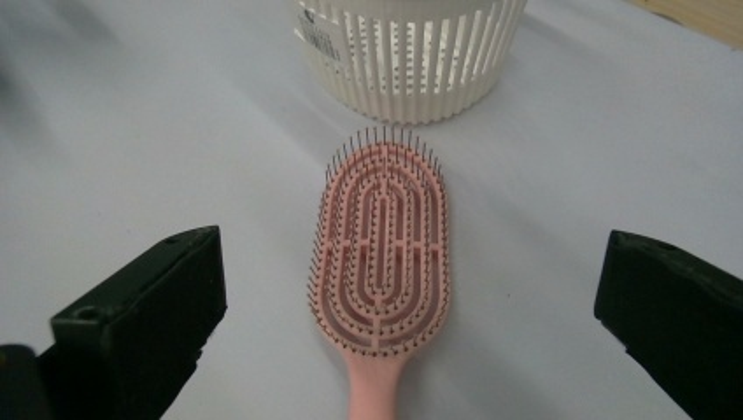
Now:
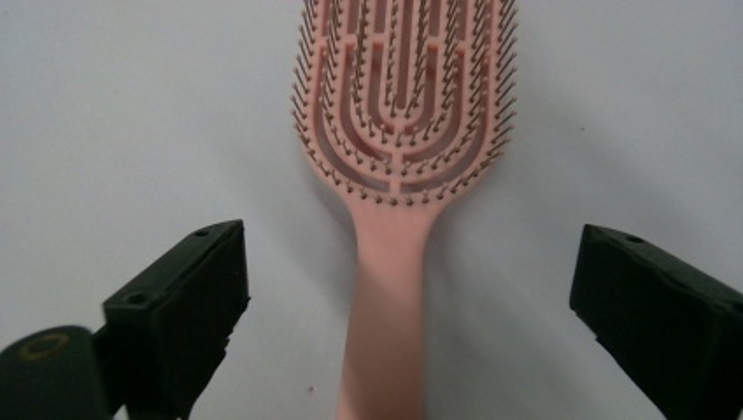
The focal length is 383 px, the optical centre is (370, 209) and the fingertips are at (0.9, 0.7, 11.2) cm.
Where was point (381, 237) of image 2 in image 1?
[366, 379]
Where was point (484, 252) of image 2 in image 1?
[447, 392]
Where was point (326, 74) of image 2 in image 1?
[330, 266]
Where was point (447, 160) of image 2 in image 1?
[411, 322]
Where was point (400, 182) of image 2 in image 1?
[378, 340]
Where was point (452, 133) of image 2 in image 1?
[414, 303]
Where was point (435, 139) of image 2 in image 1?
[402, 308]
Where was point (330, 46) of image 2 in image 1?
[333, 248]
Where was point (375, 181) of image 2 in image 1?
[362, 339]
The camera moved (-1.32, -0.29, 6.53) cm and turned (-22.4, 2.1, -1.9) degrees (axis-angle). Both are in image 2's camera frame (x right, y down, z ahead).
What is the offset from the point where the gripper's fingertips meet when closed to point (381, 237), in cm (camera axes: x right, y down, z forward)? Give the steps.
Match in image 1: (366, 379)
Lens distortion: small
Corrected for the turn = (366, 379) rotated by (22.4, -2.1, 1.9) degrees = (350, 219)
Shift in x = 350 - 381 = -31 px
Pixels from centre = 350 - 370 = -20 px
Depth = (focal length * move right - pixels from centre * move ahead) / shift = (383 * (-1.32) - (-20) * 6.53) / (-31) = (-505.56 - (-130.6)) / (-31) = -374.96 / (-31) = 12.1 cm
Right of the camera = (x - centre x) * depth / focal length = (381 - 370) * 12.1 / 383 = 0.3 cm
Down from the camera = (y - centre y) * depth / focal length = (237 - 209) * 12.1 / 383 = 0.9 cm
Offset = (right, down, depth) - fingertips = (0.3, 0.9, 12.1) - (0.9, 0.7, 11.2) = (-0.6, 0.2, 0.9) cm
Between the fingers? maybe
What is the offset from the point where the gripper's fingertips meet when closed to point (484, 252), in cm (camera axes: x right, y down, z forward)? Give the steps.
Match in image 1: (447, 392)
Lens distortion: small
Corrected for the turn = (447, 392) rotated by (22.4, -2.1, 1.9) degrees = (422, 231)
Shift in x = 422 - 484 = -62 px
Pixels from centre = 422 - 370 = 52 px
Depth = (focal length * move right - pixels from centre * move ahead) / shift = (383 * (-1.32) - 52 * 6.53) / (-62) = (-505.56 - 339.56) / (-62) = -845.12 / (-62) = 13.6 cm
Right of the camera = (x - centre x) * depth / focal length = (484 - 370) * 13.6 / 383 = 4.0 cm
Down from the camera = (y - centre y) * depth / focal length = (252 - 209) * 13.6 / 383 = 1.5 cm
Offset = (right, down, depth) - fingertips = (4.0, 1.5, 13.6) - (0.9, 0.7, 11.2) = (3.1, 0.8, 2.4) cm
Between the fingers? no
